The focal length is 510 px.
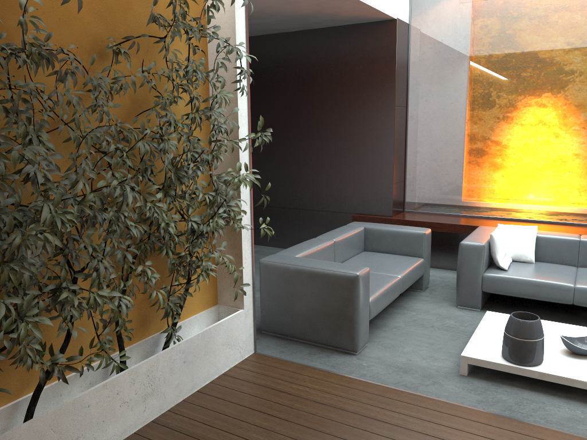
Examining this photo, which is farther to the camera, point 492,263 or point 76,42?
point 492,263

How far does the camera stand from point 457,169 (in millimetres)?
6442

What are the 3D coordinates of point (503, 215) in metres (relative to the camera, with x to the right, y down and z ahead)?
(2.58, -0.06, 6.25)

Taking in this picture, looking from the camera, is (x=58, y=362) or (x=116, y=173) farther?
(x=116, y=173)

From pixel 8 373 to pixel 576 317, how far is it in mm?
4541

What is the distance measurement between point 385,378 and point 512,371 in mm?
850

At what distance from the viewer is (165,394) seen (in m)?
3.16

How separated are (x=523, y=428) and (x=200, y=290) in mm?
2283

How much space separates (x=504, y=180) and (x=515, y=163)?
9.5 inches

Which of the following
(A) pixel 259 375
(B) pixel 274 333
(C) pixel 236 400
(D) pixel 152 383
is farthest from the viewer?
(B) pixel 274 333

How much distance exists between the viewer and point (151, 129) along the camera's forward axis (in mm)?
2901

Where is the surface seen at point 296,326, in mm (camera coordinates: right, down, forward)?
(21, 874, 4155)

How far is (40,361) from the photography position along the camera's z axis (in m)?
2.27

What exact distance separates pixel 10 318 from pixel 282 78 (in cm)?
545

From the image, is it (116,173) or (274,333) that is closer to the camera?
(116,173)

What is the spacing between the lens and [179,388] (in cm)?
327

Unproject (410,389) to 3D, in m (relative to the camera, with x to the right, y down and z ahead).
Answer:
(0.79, 1.14, 3.43)

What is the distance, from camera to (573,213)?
19.2 ft

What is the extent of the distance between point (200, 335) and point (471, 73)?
15.4 feet

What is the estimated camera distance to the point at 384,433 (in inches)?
115

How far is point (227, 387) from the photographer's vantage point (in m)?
3.46

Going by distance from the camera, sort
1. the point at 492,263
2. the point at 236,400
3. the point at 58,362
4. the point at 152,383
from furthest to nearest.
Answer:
the point at 492,263
the point at 236,400
the point at 152,383
the point at 58,362

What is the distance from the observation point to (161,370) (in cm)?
312
